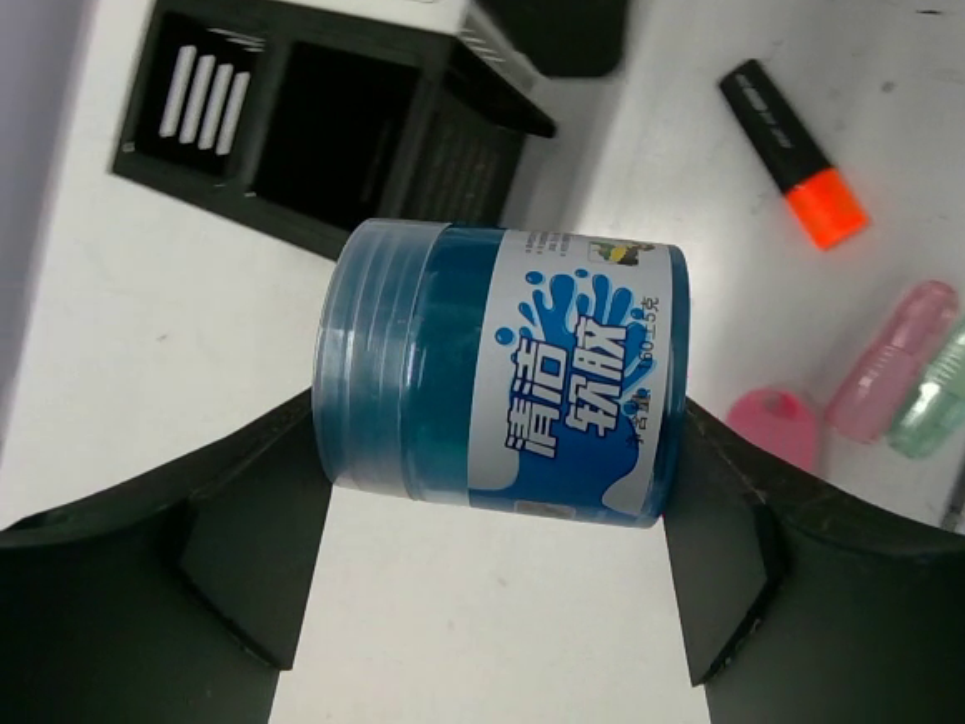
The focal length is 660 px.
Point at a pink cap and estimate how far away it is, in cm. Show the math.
Pixel: (774, 420)
Edge pixels: (739, 401), (819, 442)
Size in pixels = √((819 − 739)² + (442 − 401)²) = 90 px
Physical size ≈ 4.1 cm
Depth = focal length × physical size / size in pixels = 660 × 4.1 / 90 = 30.1 cm
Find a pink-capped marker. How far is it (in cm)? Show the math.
Pixel: (867, 400)
Edge pixels: (845, 436), (942, 283)
Size in pixels = √((942 − 845)² + (436 − 283)²) = 181 px
Physical size ≈ 8.5 cm
Depth = focal length × physical size / size in pixels = 660 × 8.5 / 181 = 31.0 cm
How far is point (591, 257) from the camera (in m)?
0.132
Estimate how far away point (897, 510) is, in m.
0.318
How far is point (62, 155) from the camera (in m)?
0.574
